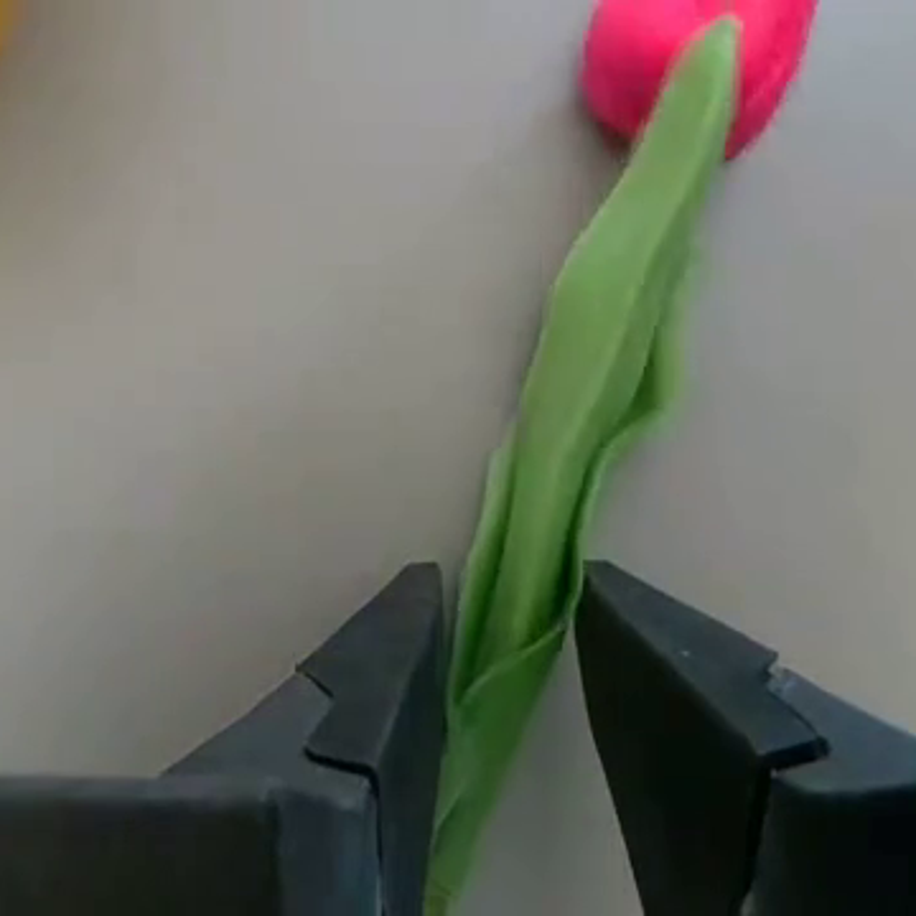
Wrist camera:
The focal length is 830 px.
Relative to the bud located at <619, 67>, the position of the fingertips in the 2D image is lower.
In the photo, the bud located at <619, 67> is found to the right of the gripper.
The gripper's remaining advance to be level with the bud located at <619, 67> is 3 centimetres.
